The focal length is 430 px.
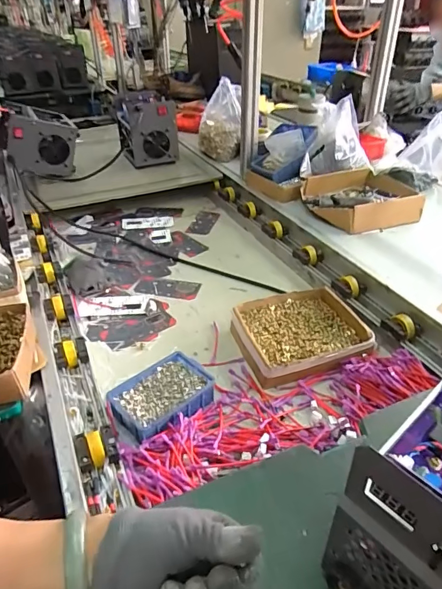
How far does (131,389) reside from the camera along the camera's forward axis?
0.67 m

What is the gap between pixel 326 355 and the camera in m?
0.72

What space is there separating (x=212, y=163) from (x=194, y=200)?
6.69 inches

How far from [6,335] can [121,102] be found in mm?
1143

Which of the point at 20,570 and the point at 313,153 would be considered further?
the point at 313,153

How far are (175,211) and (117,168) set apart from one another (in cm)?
24.3

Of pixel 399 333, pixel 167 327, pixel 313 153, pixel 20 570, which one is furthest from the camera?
pixel 313 153

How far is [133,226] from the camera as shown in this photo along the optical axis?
1.26 metres

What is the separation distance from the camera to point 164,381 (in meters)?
0.69

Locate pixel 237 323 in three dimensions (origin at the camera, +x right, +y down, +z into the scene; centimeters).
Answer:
(3.1, 5.5, 82.3)

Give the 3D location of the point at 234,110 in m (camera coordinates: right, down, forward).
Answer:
(0.049, -0.665, 1.552)

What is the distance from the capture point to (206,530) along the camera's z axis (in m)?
0.34

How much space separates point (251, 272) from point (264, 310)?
191 millimetres

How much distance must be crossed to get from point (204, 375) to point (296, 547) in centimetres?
30.1

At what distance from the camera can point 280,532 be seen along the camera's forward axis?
450 mm

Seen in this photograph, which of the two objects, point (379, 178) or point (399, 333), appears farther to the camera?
point (379, 178)

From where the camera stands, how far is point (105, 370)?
0.78 metres

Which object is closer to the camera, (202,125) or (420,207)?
(420,207)

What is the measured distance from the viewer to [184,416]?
0.64 meters

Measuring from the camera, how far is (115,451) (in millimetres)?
570

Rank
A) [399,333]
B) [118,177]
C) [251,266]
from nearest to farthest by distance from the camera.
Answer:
[399,333] < [251,266] < [118,177]

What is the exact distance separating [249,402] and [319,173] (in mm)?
733

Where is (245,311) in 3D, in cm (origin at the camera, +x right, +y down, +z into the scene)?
(4.8, 3.3, 84.6)
